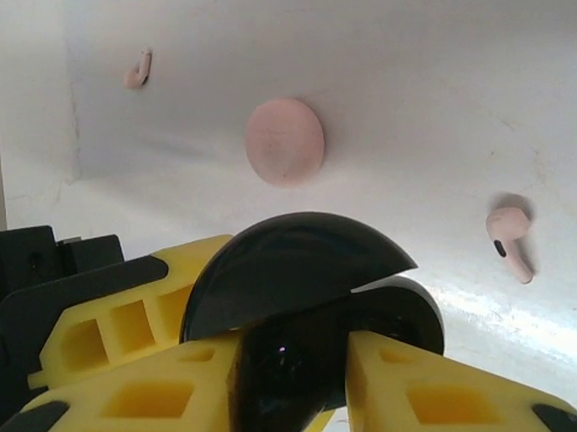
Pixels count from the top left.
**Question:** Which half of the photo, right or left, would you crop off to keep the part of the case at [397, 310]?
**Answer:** left

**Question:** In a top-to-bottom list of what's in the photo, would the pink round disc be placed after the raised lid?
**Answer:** no

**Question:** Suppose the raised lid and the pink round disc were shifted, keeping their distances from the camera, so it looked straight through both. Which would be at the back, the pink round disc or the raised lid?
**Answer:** the pink round disc

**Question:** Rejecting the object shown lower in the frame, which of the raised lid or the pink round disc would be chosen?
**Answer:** the pink round disc

